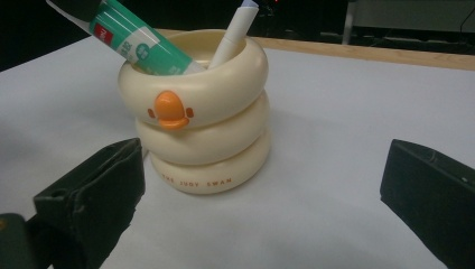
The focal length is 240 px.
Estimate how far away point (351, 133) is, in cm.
22.7
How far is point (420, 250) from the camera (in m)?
0.145
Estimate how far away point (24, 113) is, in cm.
32.6
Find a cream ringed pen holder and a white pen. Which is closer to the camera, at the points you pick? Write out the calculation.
Cream ringed pen holder: at (199, 111), depth ~ 13.5 cm
White pen: at (247, 12), depth ~ 15.8 cm
Depths: 13.5 < 15.8
Closer: cream ringed pen holder
